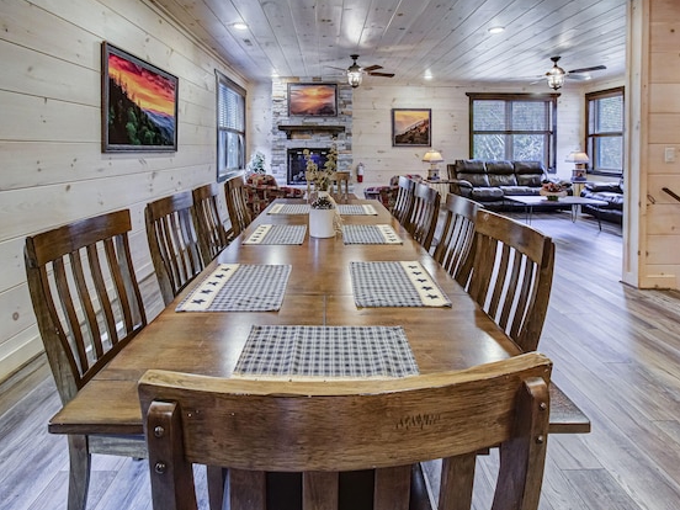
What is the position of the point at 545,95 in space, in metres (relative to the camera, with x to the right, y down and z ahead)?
(4.00, -3.11, 10.07)

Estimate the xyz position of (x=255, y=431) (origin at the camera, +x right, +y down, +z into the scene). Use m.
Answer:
(-0.08, 0.18, 0.51)

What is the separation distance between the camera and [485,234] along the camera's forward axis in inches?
63.8

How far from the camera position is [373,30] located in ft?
17.9

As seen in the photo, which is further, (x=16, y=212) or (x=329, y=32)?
(x=329, y=32)

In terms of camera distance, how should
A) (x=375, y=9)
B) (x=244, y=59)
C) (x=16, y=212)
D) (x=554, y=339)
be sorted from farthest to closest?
(x=244, y=59) → (x=375, y=9) → (x=554, y=339) → (x=16, y=212)

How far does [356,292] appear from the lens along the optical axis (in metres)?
1.53

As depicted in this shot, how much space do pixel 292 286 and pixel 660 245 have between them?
3801 mm

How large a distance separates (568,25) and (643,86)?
5.42 ft

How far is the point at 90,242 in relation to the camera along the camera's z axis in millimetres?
1466

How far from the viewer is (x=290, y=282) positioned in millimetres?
1632

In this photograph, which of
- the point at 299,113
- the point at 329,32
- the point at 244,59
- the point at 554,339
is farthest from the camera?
the point at 299,113

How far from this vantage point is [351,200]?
4236mm

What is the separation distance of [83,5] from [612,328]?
3.95 m

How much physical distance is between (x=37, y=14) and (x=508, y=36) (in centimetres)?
482

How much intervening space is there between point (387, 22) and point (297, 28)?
3.10 ft

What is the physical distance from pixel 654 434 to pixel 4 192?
3134mm

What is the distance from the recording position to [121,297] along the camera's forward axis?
1.58 m

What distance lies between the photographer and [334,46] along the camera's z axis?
6.25 metres

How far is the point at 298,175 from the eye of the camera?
9316mm

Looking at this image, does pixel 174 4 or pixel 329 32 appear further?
pixel 329 32

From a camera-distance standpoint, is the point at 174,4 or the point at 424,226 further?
the point at 174,4

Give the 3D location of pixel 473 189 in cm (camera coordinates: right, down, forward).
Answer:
(242, -120, 935)
